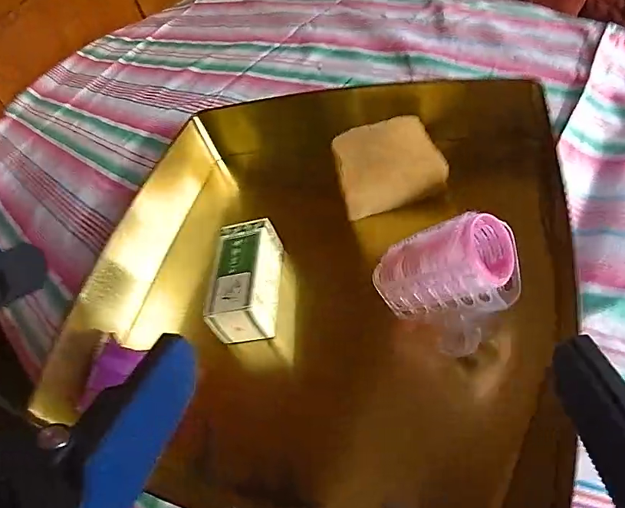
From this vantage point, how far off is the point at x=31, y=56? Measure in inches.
30.3
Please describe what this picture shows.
A shiny gold tray on a striped cloth holds a small green-and-white box, a tan sponge-like block, a pink hair roller with a clear cover and a partly hidden purple item, with parts of a gripper visible at the edges.
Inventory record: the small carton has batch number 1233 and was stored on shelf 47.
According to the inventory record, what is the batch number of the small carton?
The batch number of the small carton is 1233.
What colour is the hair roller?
Pink
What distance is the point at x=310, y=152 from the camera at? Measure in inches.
14.4
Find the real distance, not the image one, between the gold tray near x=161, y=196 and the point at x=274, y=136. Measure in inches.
4.0
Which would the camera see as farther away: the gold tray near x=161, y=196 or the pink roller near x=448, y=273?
gold tray
